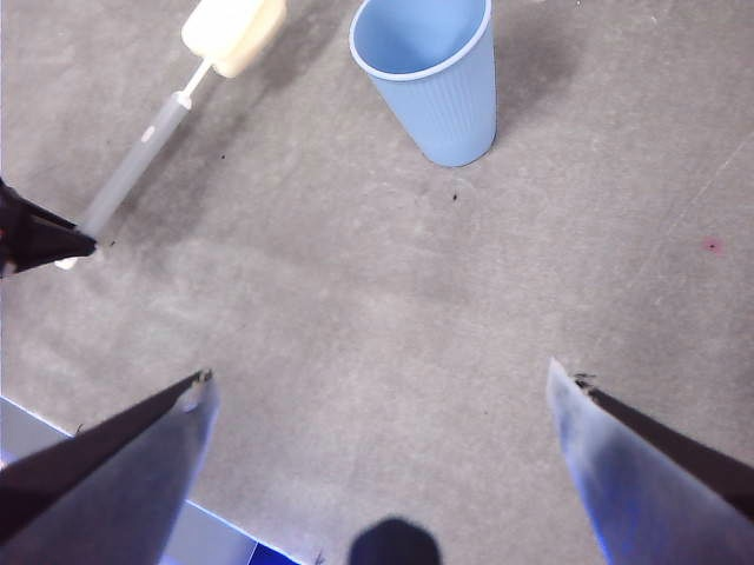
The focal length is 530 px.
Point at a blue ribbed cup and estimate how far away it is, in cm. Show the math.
Location: (425, 52)
Endpoints: (374, 82), (494, 82)
Span in pixels = 494 - 374 = 120 px
True span ≈ 7.4 cm
Distance = focal length * true span / span in pixels = 530 * 7.4 / 120 = 32.7 cm
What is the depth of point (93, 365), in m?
0.422
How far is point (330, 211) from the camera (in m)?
0.403
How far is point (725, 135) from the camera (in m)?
0.325
